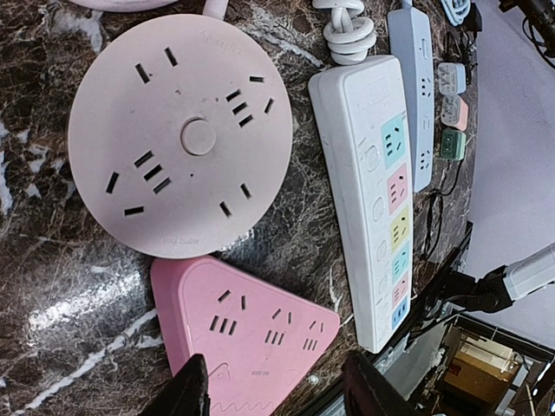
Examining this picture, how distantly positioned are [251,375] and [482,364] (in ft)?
18.893

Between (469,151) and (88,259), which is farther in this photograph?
(469,151)

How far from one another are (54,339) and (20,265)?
0.043m

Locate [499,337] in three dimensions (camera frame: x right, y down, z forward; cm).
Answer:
(63.1, 35.2, 59.2)

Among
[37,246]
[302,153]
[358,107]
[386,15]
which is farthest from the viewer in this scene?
[386,15]

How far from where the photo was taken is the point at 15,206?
0.304 feet

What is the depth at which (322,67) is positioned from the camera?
0.182 m

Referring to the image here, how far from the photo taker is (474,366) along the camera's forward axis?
3.794 meters

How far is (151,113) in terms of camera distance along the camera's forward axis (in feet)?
0.317

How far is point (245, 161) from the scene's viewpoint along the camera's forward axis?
128 mm

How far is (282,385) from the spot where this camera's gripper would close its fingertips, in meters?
0.102

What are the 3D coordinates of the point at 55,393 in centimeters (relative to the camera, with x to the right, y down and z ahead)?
(-12.0, 10.4, 11.4)

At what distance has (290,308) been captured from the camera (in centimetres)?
17.2

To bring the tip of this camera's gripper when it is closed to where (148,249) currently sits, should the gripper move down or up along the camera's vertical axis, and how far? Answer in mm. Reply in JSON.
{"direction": "up", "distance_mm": 38}

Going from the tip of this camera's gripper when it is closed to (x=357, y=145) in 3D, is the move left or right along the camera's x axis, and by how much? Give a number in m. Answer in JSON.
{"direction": "right", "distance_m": 0.052}

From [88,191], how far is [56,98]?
4.7 cm

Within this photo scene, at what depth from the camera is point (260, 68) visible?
0.120 meters

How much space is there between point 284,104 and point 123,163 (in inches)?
3.02

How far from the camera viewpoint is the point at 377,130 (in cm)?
18.6

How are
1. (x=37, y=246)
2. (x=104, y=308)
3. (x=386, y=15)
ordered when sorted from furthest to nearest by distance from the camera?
1. (x=386, y=15)
2. (x=104, y=308)
3. (x=37, y=246)

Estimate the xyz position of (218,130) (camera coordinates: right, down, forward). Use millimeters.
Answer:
(-20, -32, 116)

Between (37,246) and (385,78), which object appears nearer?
(37,246)

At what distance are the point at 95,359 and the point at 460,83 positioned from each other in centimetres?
44.6

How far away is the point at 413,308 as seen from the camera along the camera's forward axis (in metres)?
0.438

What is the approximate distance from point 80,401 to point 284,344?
133 mm

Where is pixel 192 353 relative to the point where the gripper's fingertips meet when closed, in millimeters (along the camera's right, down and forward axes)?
(-38, 13, 32)
